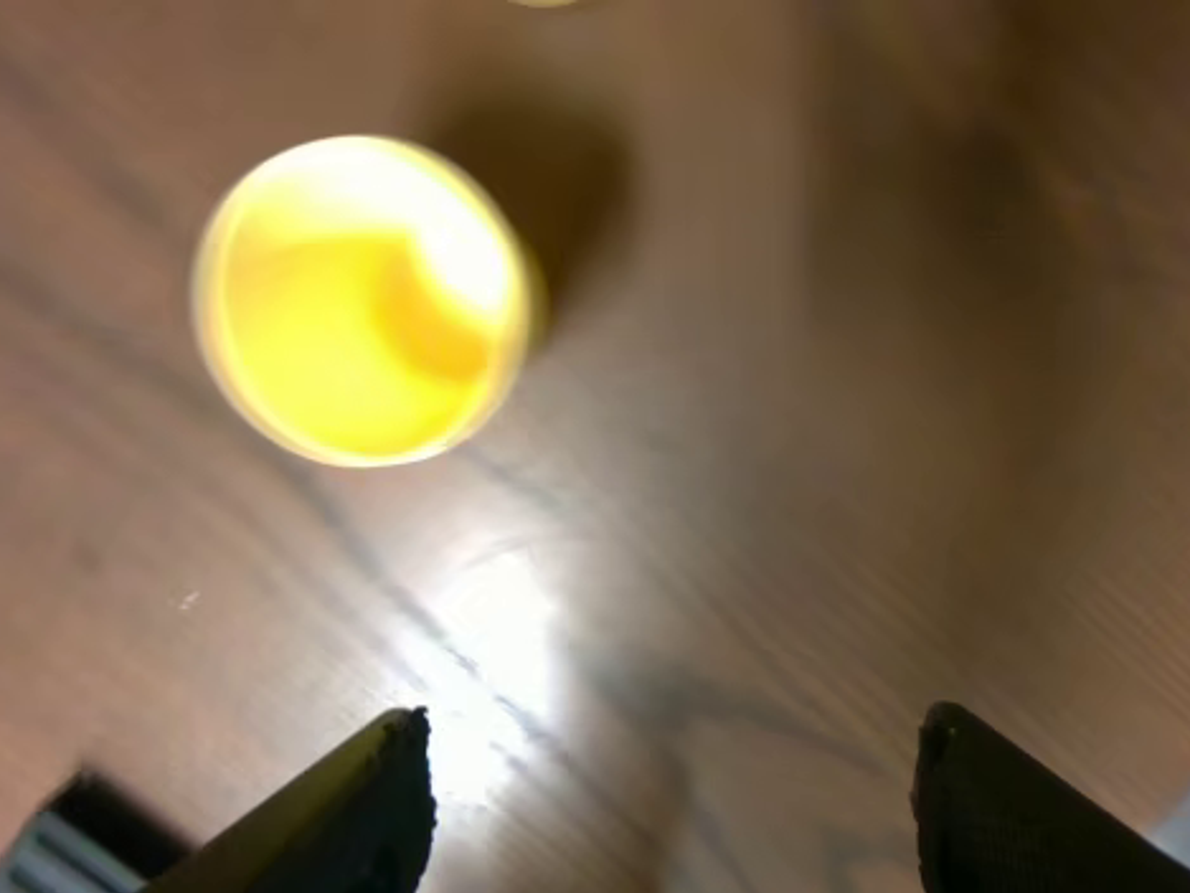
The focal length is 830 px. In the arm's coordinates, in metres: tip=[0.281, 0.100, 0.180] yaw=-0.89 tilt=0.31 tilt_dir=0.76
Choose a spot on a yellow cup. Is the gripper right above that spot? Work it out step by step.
Yellow cup: at (364, 282)
Going straight down, the gripper lands at: (665, 472)
Gap right in the image ~ -0.097 m
Gap up in the image ~ 0.063 m
Image right, in the arm's axes = (cos(yaw), sin(yaw)) = (cos(-0.89), sin(-0.89)) = (0.629, -0.777)
Image up, in the arm's axes = (-sin(yaw), cos(yaw)) = (0.777, 0.629)
Move = gap right * image right + gap up * image up = -0.097 * (0.629, -0.777) + 0.063 * (0.777, 0.629) = (-0.012, 0.115) m
Target = tip + move = (0.281, 0.100) + (-0.012, 0.115) = (0.269, 0.215) m
Distance to move = sqrt((-0.012)**2 + 0.115**2) = 0.116 m
Lined up (within 0.02 m)? 0.116 >= 0.02, so no
